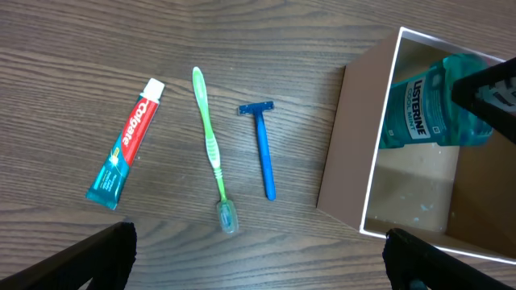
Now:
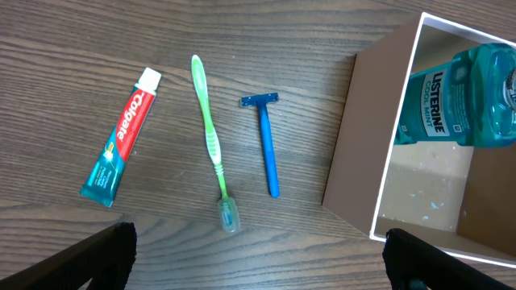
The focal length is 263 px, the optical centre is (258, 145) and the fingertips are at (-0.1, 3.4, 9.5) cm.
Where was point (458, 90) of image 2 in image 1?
[435, 95]
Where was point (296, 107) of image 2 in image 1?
[290, 115]
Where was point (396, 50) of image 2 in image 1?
[379, 61]
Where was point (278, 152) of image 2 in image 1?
[274, 157]
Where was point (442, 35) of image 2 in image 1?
[420, 48]
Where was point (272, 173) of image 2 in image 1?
[269, 177]
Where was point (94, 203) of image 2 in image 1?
[99, 206]
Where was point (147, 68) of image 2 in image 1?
[151, 78]
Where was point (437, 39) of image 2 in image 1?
[416, 51]
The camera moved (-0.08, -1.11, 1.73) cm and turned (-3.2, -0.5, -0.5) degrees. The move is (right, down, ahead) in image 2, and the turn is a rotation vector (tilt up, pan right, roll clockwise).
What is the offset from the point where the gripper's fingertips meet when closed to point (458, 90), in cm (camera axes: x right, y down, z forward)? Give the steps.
Match in image 1: (435, 95)
Lens distortion: small
Corrected for the turn = (435, 95) rotated by (3.2, 0.5, 0.5) degrees = (441, 81)
Shift in x = 441 - 458 = -17 px
Pixels from centre = 441 - 258 = 183 px
Depth = (focal length * move right - pixels from centre * move ahead) / shift = (263 * (-0.08) - 183 * 1.73) / (-17) = (-21.04 - 316.59) / (-17) = -337.63 / (-17) = 19.9 cm
Right of the camera: about 15.3 cm
Down from the camera: about -4.2 cm
Offset = (right, down, depth) - fingertips = (15.3, -4.2, 19.9) - (-0.1, 3.4, 9.5) = (15.4, -7.6, 10.4) cm
Would the fingertips close on that exact spot? no
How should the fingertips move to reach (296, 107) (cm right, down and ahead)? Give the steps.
Match in image 1: (290, 115)
Lens distortion: small
Corrected for the turn = (290, 115) rotated by (3.2, 0.5, 0.5) degrees = (293, 100)
Shift in y = 100 - 107 = -7 px, too small to triangulate
Estimated depth: about 29.7 cm
Right of the camera = (x - centre x) * depth / focal length = (296 - 258) * 29.7 / 263 = 4.3 cm
Down from the camera = (y - centre y) * depth / focal length = (107 - 145) * 29.7 / 263 = -4.3 cm
Offset = (right, down, depth) - fingertips = (4.3, -4.3, 29.7) - (-0.1, 3.4, 9.5) = (4.4, -7.7, 20.2) cm
Would the fingertips close on that exact spot? no
